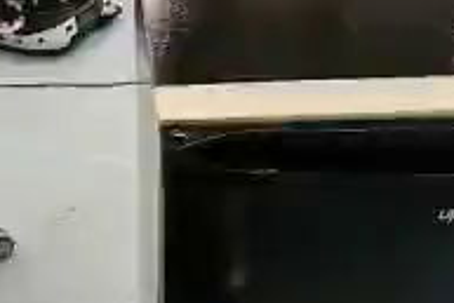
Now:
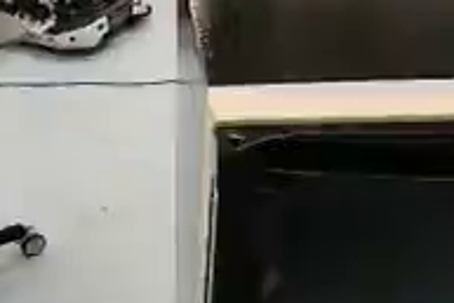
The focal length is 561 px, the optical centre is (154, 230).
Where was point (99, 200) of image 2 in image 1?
[70, 202]
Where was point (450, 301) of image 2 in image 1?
[404, 295]
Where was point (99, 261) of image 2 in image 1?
[70, 263]
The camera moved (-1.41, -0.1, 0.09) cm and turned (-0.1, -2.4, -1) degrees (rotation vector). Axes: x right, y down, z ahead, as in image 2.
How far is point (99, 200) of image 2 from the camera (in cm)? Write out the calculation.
Match in image 1: (70, 202)
Lens distortion: small
Corrected for the turn = (70, 202) rotated by (0.1, 2.4, 1) degrees = (94, 200)
Disparity in x = 94 − 99 = -5 px, too small to triangulate
Estimated depth ≈ 158.4 cm
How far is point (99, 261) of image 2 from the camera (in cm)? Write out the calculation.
Match in image 1: (70, 263)
Lens distortion: small
Corrected for the turn = (70, 263) rotated by (0.1, 2.4, 1) degrees = (93, 261)
Disparity in x = 93 − 99 = -6 px, too small to triangulate
Estimated depth ≈ 139.4 cm
